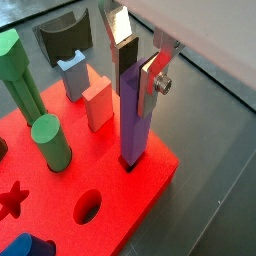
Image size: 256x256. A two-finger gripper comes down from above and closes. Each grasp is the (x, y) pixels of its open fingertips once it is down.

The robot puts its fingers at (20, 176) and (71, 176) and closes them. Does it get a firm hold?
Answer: No

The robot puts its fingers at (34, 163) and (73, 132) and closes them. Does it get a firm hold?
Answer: Yes

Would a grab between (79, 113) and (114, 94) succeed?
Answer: Yes

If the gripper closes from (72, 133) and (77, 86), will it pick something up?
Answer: No

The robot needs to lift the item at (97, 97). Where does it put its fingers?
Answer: [[80, 116], [118, 100]]

